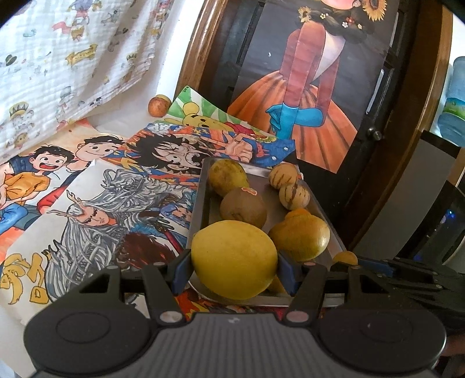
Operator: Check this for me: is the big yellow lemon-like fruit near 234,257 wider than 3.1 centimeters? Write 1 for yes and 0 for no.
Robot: 1
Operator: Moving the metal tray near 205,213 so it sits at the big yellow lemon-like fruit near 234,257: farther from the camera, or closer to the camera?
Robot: closer
